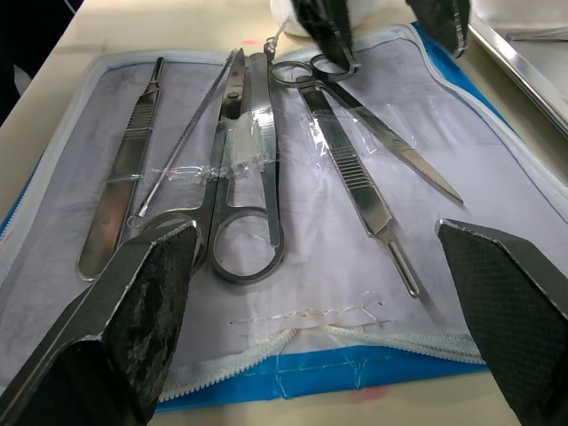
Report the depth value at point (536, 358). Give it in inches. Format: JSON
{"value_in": 2.4}
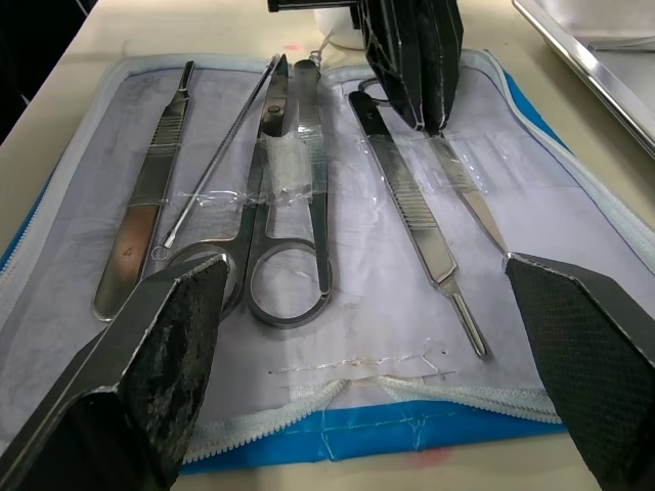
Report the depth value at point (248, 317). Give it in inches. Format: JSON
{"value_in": 3.8}
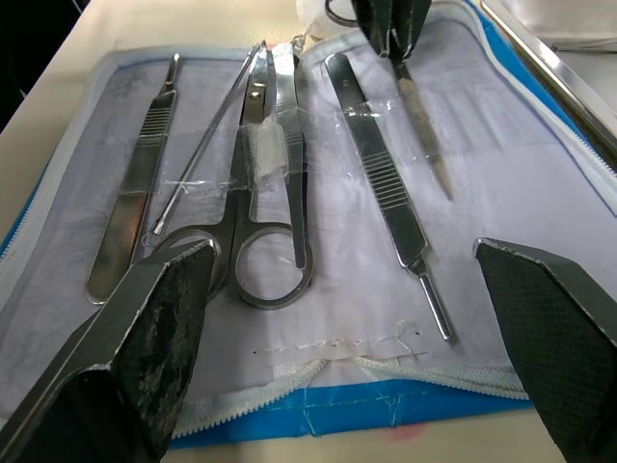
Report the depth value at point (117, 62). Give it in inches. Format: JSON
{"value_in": 6.9}
